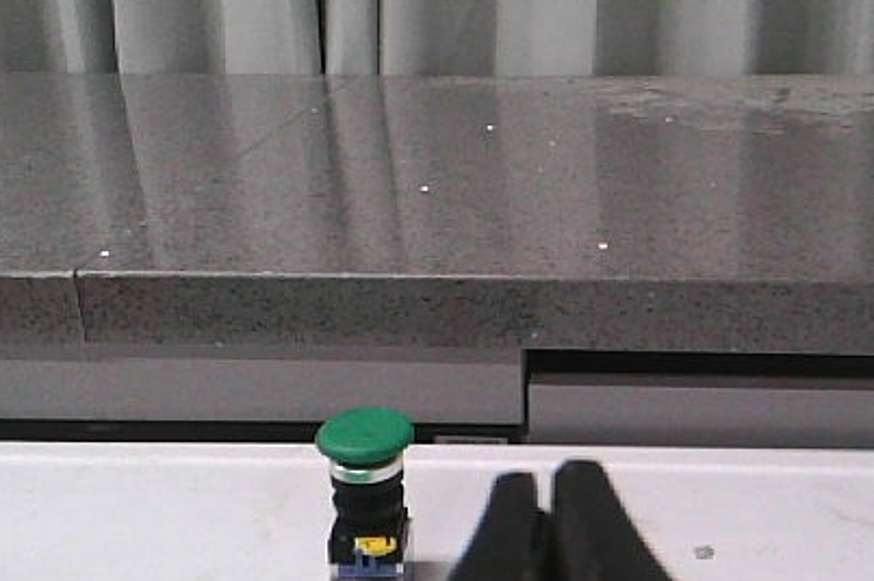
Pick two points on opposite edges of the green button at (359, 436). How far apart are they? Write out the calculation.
Actual size ≈ 3.8 cm
Endpoints: (315, 436), (410, 436)
Apparent size = 410 - 315 = 95 px
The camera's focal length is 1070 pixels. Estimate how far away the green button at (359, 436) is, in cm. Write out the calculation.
Depth = focal length * actual size / apparent size = 1070 * 3.8 / 95 = 42.8 cm
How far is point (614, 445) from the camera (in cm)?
58.0
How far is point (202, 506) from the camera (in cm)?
51.7
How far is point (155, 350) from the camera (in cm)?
57.2
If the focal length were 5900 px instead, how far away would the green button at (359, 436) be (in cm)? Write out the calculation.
Depth = focal length * actual size / apparent size = 5900 * 3.8 / 95 = 236.0 cm
